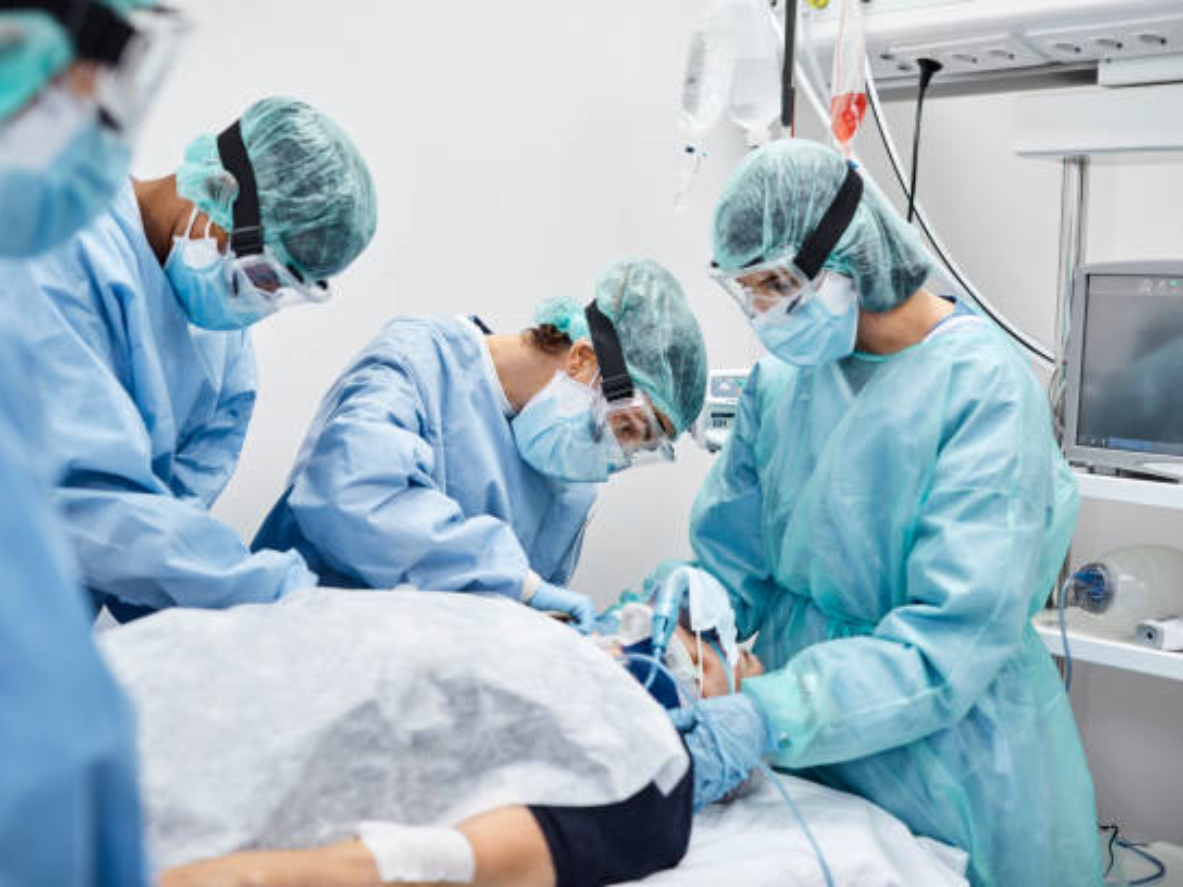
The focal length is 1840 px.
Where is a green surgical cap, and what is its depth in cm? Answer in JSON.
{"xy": [799, 207], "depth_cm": 229.4}
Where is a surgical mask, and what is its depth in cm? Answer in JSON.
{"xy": [44, 175], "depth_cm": 148.9}
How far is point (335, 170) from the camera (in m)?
2.249
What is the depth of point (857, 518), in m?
2.351
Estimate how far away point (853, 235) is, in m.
2.305
